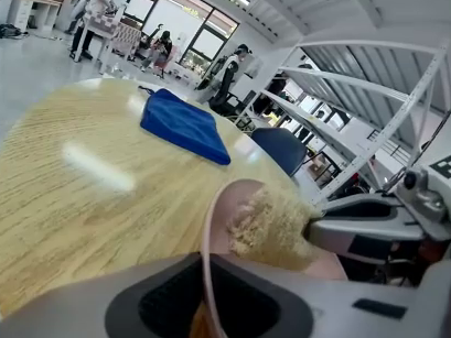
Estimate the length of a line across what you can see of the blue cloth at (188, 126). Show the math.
Real size ≈ 14.3 cm
Edge pixels: (146, 104), (224, 146)
Apparent size = √((224 - 146)² + (146 - 104)²) = 89 px
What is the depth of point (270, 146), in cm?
116.3
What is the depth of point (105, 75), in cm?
221.5
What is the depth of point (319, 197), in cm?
90.4
